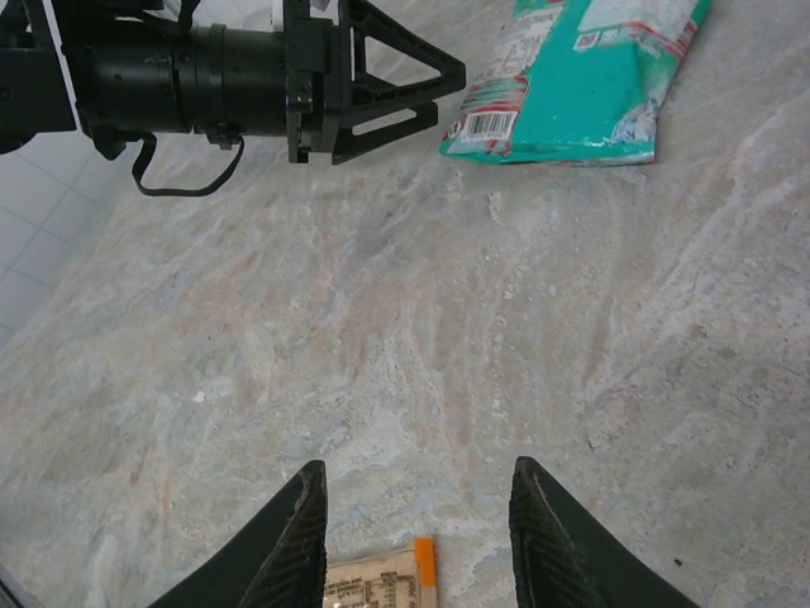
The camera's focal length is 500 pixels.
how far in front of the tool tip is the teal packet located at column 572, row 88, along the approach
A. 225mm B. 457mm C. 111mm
A
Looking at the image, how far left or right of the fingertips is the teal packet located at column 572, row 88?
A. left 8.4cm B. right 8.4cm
B
